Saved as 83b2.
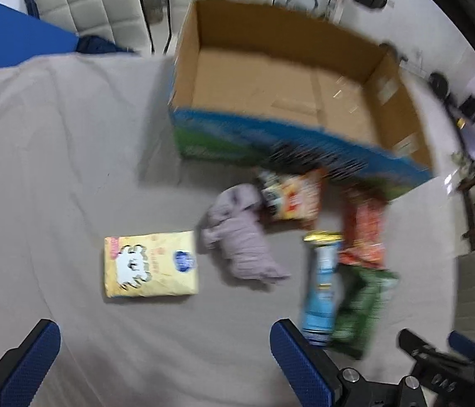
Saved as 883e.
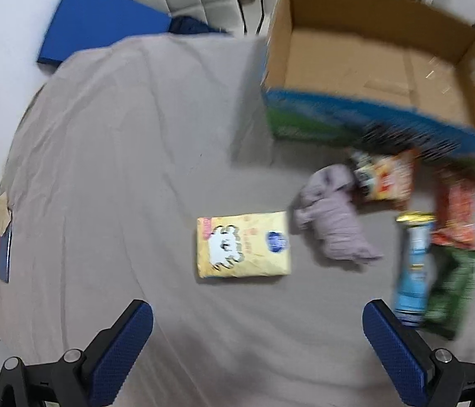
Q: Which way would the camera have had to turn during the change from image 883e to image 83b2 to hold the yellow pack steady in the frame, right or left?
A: Left
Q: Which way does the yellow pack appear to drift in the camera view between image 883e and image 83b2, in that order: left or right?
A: Left
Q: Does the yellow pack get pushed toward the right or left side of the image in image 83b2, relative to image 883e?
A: Left
